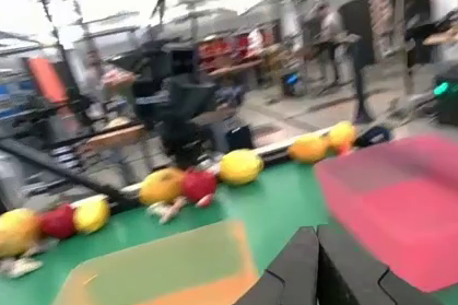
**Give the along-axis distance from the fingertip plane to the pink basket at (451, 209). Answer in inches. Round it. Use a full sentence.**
The gripper's remaining advance to be level with the pink basket at (451, 209) is 12 inches.

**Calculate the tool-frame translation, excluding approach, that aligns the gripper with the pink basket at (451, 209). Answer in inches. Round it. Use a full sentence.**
The in-plane displacement from the gripper axis to the pink basket at (451, 209) amounts to 8 inches to the right and 5 inches down.

